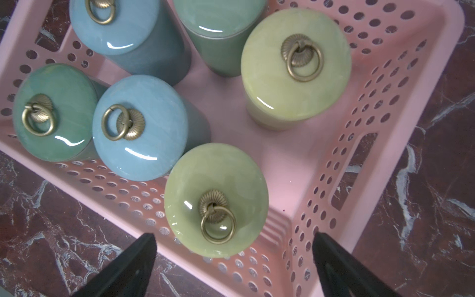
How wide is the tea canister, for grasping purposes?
7.8cm
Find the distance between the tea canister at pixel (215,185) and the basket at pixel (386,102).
15.5cm
